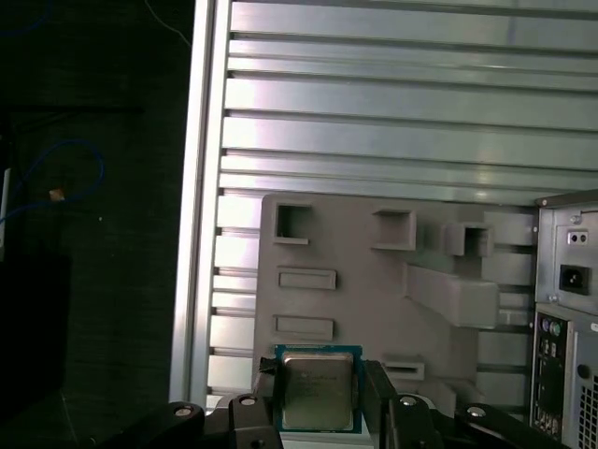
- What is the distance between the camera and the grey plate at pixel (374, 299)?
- approximately 14.2 in
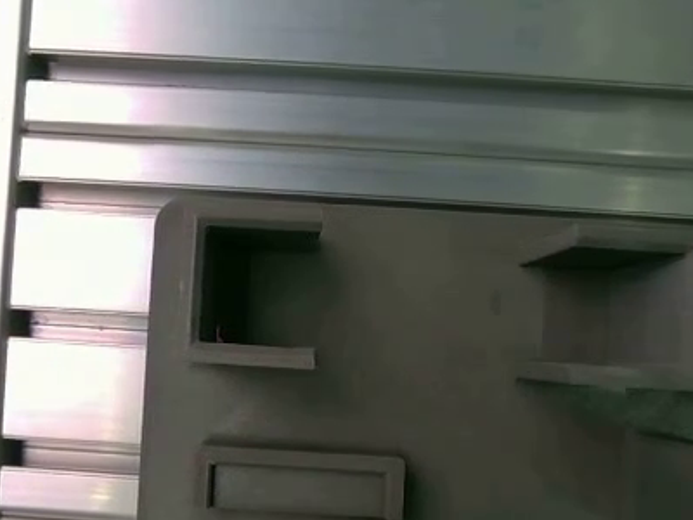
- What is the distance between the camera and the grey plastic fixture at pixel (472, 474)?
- approximately 7.9 in
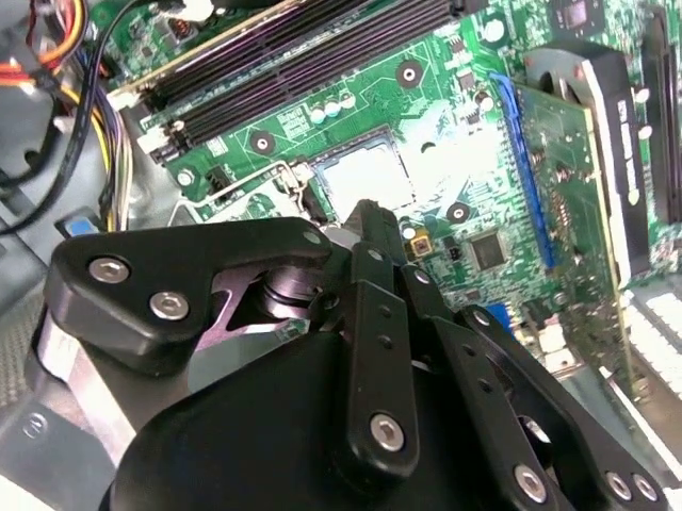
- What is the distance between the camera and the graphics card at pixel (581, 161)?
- approximately 5.5 in
